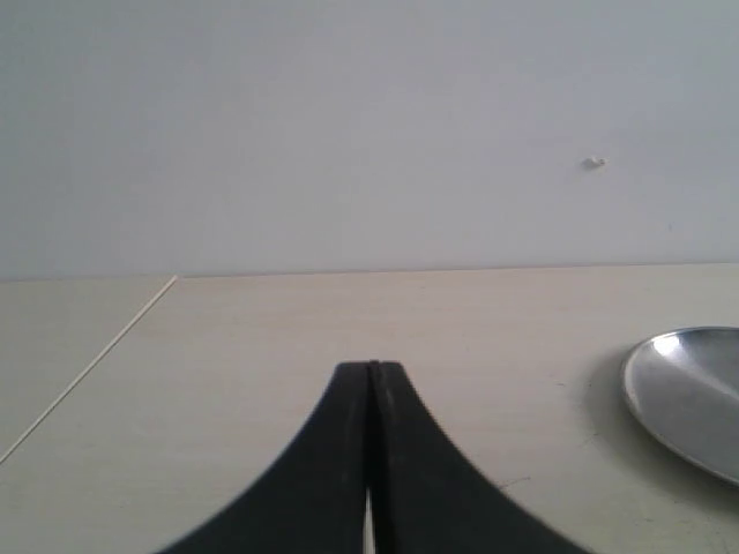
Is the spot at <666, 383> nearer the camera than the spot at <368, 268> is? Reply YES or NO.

YES

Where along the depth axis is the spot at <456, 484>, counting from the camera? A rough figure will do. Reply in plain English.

Estimated at 7 cm.

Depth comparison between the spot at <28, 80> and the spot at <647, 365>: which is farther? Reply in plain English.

Farther: the spot at <28, 80>

